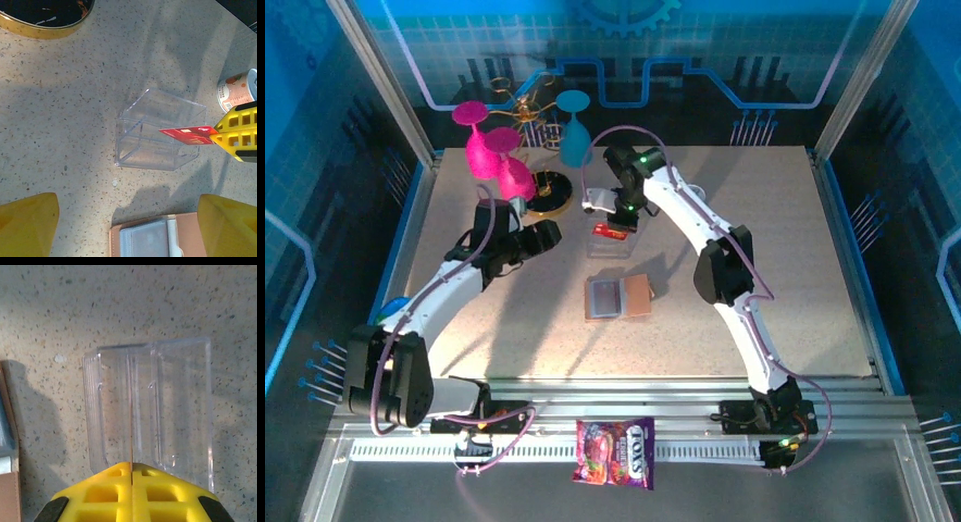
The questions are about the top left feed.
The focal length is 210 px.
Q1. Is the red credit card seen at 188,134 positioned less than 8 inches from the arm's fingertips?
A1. Yes.

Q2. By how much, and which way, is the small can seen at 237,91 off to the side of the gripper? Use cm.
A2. Right: 20.3 centimeters.

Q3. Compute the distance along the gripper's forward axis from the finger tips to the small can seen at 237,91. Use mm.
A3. About 312 millimeters.

